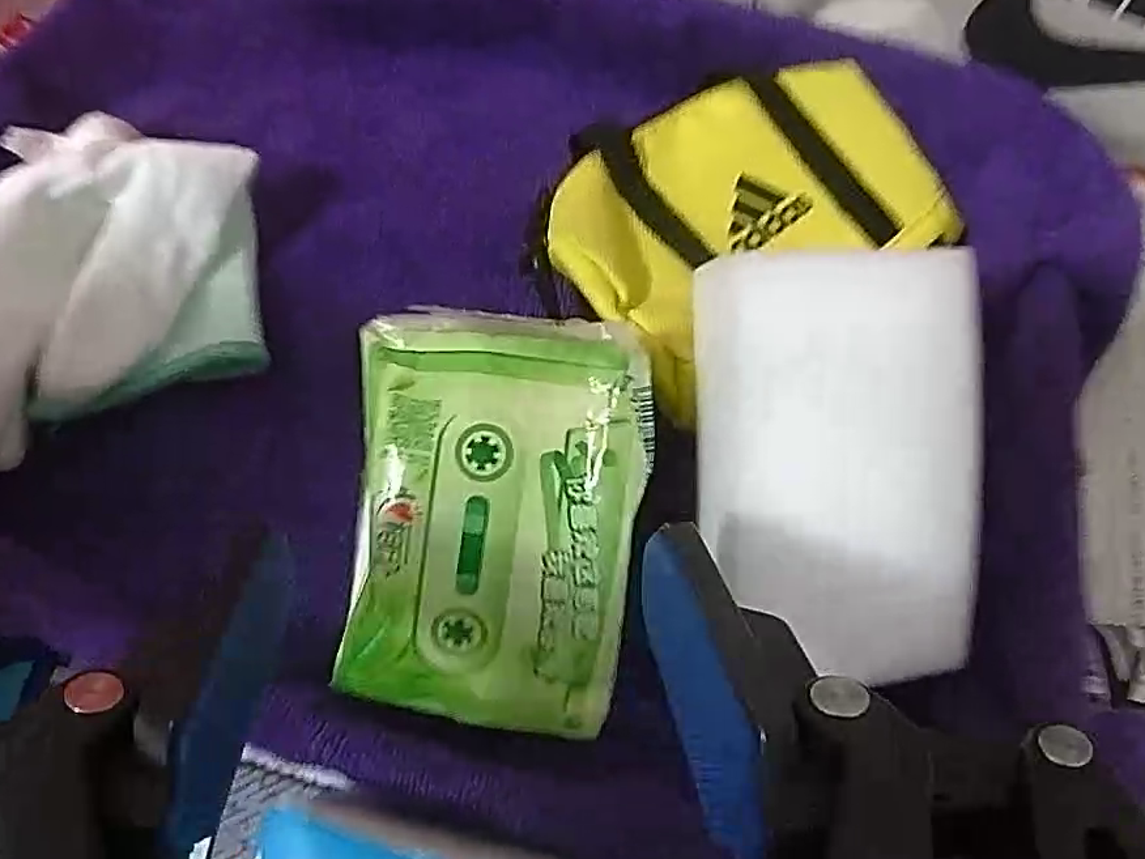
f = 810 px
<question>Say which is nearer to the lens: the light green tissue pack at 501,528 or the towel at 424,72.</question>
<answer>It's the light green tissue pack.</answer>
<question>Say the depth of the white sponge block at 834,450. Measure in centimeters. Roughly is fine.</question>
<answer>It's 13 centimeters away.</answer>
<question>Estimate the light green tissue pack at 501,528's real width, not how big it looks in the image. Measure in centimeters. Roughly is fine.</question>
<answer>I'd say 5 centimeters.</answer>
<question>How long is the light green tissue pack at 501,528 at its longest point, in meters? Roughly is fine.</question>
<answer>Probably 0.08 meters.</answer>
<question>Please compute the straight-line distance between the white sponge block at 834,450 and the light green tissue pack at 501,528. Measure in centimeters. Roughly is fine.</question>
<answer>They're about 6 centimeters apart.</answer>
